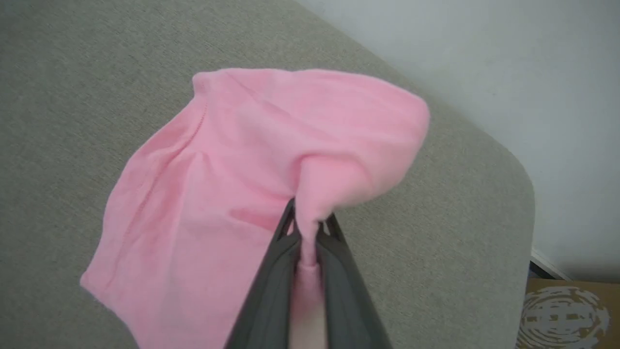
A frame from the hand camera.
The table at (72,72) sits 0.199m from the camera.
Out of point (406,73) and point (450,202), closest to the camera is point (450,202).
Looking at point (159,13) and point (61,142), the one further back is point (159,13).
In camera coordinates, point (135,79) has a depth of 0.212m.
